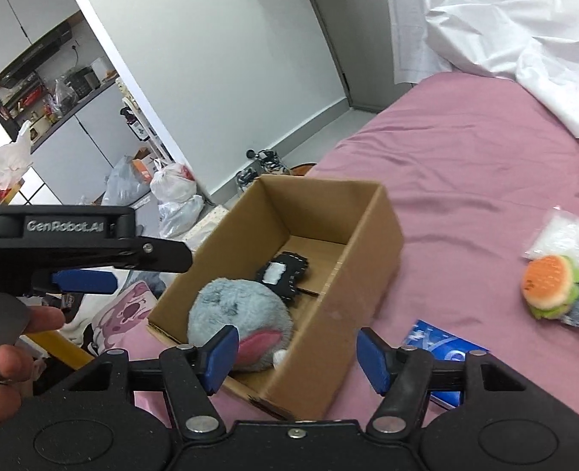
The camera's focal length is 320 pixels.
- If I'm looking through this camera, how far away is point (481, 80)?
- 48.5 centimeters.
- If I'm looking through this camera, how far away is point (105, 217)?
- 11.4 centimeters.
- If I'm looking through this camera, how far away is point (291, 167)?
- 143.0 centimeters.
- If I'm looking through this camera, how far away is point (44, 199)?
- 219.3 centimeters.
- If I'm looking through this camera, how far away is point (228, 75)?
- 123.1 centimeters.
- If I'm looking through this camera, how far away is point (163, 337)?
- 23.8 centimeters.
